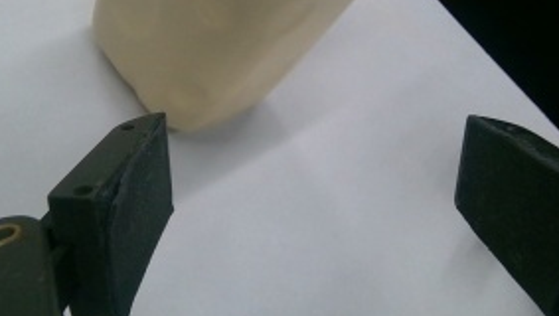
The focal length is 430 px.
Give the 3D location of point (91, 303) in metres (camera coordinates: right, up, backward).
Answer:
(-0.031, -0.024, -0.071)

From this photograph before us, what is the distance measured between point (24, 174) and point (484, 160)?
0.164 meters

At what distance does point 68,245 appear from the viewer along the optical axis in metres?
0.067

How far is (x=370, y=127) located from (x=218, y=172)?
0.133 meters

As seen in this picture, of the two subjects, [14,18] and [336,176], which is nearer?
[14,18]

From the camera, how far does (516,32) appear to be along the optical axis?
3.509 feet

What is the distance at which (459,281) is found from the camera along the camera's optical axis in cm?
27.4

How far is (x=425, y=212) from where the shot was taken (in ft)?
0.953

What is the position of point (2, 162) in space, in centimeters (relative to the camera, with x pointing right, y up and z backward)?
(-10.9, -0.2, -16.6)

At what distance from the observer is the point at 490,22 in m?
1.096

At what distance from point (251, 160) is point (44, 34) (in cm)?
12.1

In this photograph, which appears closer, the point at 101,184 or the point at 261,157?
the point at 101,184

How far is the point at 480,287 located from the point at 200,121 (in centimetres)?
21.1

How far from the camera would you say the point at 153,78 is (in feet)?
0.625

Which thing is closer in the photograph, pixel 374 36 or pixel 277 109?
pixel 277 109

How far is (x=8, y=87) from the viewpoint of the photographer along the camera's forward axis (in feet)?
0.596

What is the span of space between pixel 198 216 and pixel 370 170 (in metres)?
0.128

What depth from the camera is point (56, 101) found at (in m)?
0.190

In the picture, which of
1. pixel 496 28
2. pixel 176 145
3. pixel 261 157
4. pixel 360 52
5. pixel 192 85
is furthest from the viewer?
pixel 496 28

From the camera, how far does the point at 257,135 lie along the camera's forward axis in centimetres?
24.5

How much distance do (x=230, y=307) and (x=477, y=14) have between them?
1.156 meters

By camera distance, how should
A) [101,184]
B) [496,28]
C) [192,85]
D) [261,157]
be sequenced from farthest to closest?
[496,28] → [261,157] → [192,85] → [101,184]

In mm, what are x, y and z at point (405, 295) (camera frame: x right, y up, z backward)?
(71, -77, -245)
